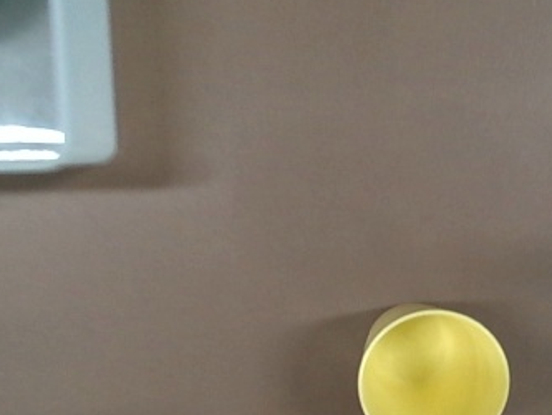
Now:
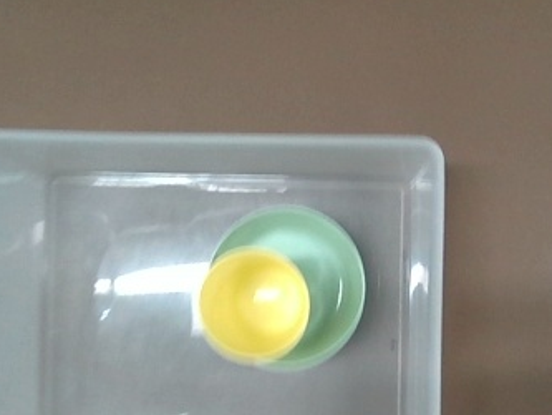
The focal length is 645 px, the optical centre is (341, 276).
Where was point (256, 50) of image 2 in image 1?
out of view
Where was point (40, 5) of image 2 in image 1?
out of view
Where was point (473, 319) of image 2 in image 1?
out of view
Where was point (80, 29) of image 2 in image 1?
out of view
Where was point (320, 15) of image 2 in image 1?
out of view
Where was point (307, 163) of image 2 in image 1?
out of view
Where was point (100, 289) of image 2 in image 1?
out of view
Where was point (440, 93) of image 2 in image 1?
out of view
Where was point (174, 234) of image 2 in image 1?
out of view
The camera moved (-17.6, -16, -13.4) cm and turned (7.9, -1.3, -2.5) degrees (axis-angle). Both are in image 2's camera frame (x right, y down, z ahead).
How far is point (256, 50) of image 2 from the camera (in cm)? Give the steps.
Match in image 1: out of view, so can't triangulate
Depth ≈ 53.0 cm
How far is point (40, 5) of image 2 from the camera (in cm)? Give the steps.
Match in image 1: out of view, so can't triangulate
Depth ≈ 52.9 cm
